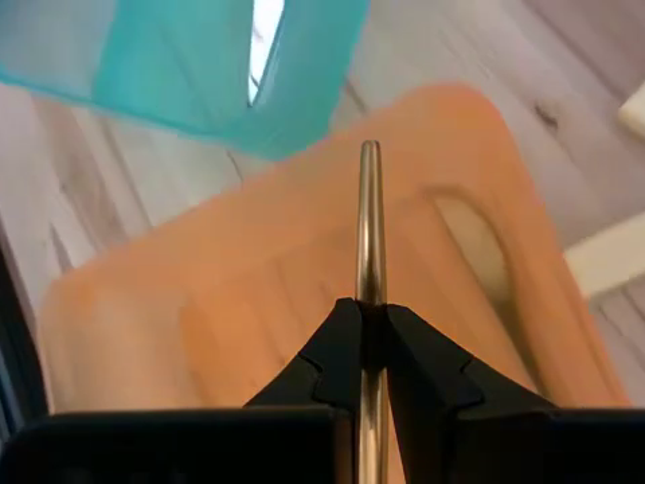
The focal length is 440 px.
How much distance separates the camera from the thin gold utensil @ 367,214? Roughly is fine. 11 cm
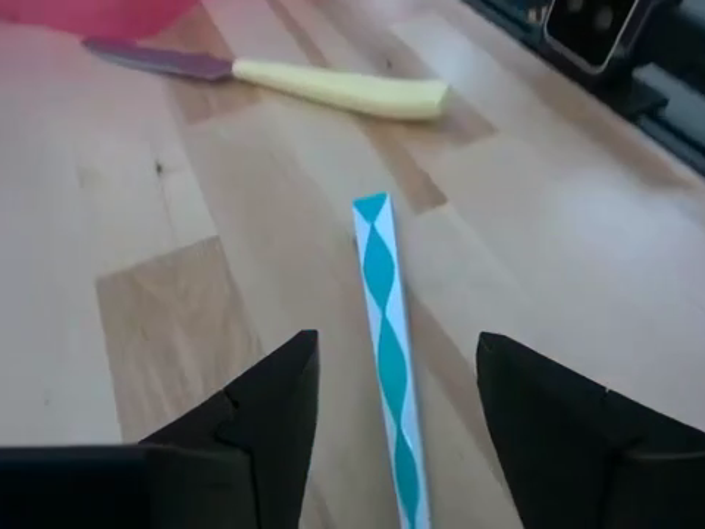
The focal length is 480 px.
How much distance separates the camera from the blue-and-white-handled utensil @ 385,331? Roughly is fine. 15 cm
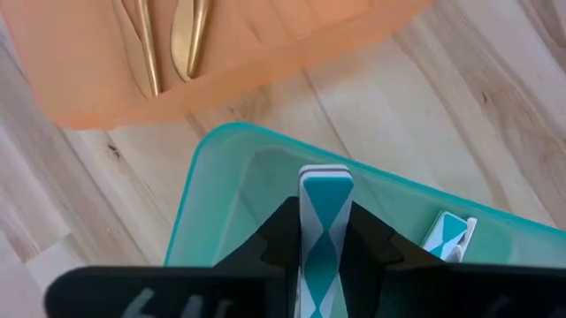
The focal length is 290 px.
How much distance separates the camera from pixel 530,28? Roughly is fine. 16 cm
